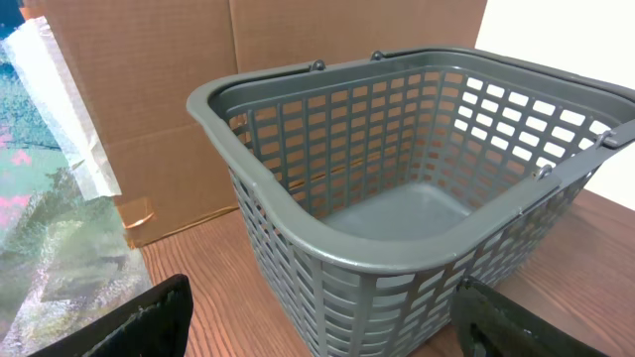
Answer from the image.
From the viewpoint of this photo, the grey basket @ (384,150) is 52.5 cm away.
Relative to the jaws, the side-to-side position of the grey basket is 10.4 cm right.
